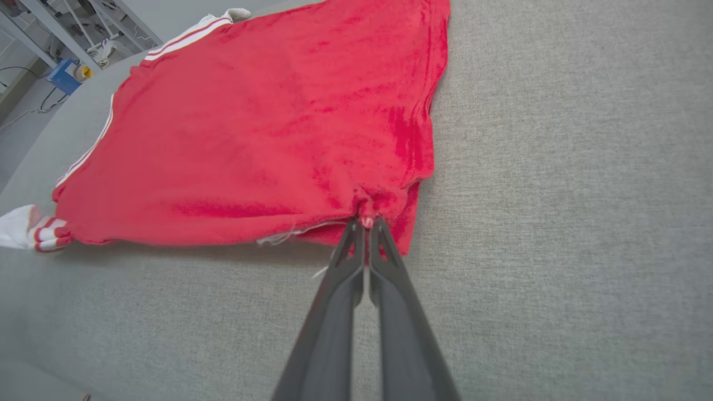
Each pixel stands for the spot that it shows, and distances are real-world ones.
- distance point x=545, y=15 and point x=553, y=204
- 155 mm
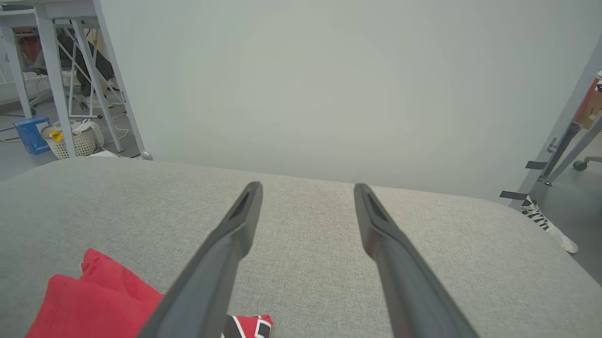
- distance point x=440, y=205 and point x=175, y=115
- 641 mm
